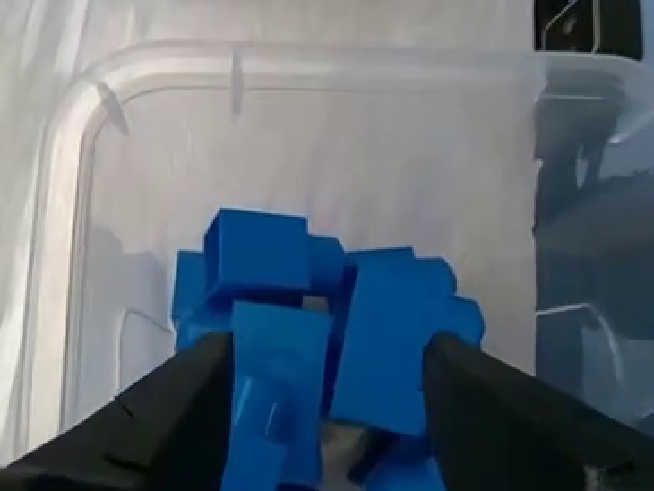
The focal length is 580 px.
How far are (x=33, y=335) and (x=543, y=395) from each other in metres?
0.112

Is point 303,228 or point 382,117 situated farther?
point 382,117

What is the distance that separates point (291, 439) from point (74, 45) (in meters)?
0.246

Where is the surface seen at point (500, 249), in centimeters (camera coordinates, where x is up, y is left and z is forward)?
(-0.3, -9.2, 32.6)

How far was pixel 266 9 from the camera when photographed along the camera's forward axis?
340 mm

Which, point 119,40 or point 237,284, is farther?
point 119,40

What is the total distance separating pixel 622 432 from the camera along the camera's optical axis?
0.228 feet

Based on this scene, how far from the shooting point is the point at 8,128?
0.292 m

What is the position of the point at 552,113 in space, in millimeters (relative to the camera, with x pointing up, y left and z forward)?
(40, -68, 188)

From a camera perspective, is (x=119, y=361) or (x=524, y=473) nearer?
(x=524, y=473)

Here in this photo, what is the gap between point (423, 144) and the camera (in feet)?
1.099

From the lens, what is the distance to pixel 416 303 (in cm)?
23.9

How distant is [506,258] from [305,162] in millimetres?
120

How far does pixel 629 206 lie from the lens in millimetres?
197

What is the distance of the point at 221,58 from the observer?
157mm

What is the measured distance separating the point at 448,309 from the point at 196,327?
103 mm

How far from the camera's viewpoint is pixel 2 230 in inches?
10.93
